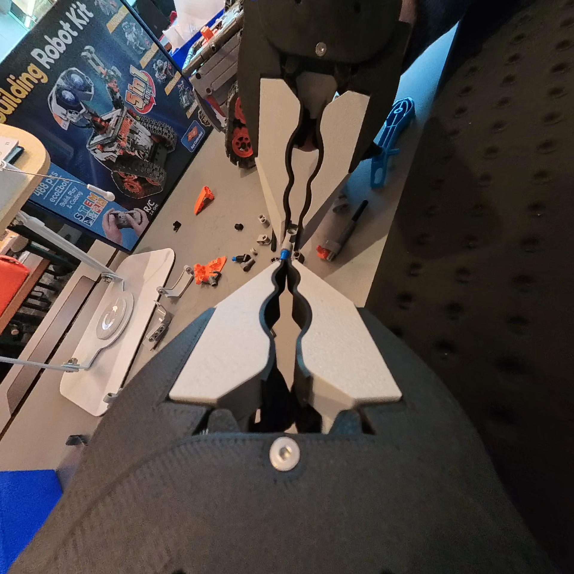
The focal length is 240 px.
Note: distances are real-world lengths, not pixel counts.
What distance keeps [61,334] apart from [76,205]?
0.807 ft

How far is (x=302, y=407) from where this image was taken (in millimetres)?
164

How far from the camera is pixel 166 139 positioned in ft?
1.39

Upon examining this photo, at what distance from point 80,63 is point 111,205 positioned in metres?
0.18

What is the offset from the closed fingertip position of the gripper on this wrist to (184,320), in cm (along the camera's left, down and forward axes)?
(11.5, 5.4, 12.0)

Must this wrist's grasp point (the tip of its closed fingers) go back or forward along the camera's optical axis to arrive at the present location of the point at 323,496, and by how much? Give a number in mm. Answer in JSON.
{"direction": "back", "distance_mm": 108}

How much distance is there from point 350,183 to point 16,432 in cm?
59.0

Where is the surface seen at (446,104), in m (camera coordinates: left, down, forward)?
(-0.122, -0.140, 0.184)

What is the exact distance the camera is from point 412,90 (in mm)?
238

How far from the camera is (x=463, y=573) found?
36 mm

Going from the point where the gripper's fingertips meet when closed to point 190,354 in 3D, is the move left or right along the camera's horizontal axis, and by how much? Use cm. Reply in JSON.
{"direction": "left", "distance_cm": 3.1}

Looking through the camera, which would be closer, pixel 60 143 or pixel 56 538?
pixel 56 538

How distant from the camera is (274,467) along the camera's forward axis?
48mm

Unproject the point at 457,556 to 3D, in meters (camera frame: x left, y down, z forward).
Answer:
(-0.027, 0.042, 0.037)

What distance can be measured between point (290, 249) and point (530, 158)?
14.6 centimetres

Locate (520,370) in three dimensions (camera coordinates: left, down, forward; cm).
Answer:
(-10.1, 3.6, 10.4)

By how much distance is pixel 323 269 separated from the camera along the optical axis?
0.20 m

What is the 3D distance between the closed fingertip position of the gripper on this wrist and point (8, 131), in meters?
0.38

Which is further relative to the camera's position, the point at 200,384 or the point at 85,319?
the point at 85,319

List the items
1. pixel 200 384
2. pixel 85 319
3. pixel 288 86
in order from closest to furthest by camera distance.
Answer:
pixel 200 384
pixel 288 86
pixel 85 319

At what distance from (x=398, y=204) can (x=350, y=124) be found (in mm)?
66

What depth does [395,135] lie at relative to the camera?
0.21 m

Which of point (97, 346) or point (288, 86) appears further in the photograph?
point (97, 346)

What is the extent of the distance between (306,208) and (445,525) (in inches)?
6.35

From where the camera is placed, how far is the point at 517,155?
14.1cm

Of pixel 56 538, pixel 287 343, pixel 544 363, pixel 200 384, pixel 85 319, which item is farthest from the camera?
pixel 85 319

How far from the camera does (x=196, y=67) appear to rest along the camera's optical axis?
269 mm
